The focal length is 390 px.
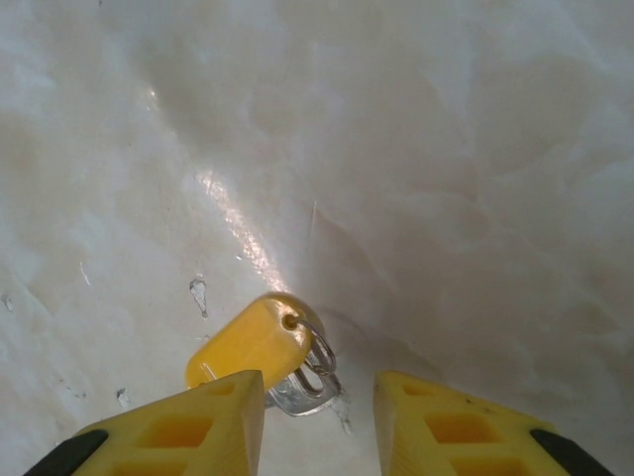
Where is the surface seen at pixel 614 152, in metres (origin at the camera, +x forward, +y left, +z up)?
(0.080, -0.062, 0.019)

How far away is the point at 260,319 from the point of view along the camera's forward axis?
108mm

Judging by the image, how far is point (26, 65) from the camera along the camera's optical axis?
0.115 m

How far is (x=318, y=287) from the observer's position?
0.346 feet

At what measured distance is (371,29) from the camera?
8.7cm

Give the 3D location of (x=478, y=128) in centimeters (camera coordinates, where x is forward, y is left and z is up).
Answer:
(8.6, -3.6, 2.5)

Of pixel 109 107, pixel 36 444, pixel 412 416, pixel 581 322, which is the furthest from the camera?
pixel 36 444

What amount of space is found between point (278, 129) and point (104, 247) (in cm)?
6.9

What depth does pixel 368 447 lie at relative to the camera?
0.371 feet

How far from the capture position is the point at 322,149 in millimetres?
97

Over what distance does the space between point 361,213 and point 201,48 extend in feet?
0.193

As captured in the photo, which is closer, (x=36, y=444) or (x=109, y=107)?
(x=109, y=107)

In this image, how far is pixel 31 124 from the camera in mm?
119

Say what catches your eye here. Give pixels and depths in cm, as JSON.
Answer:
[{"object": "orange-yellow key", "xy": [253, 343], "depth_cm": 10.8}]

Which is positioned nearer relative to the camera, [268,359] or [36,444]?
[268,359]

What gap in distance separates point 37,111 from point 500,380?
15.3cm

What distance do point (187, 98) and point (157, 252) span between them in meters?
0.046

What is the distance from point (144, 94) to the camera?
106 mm
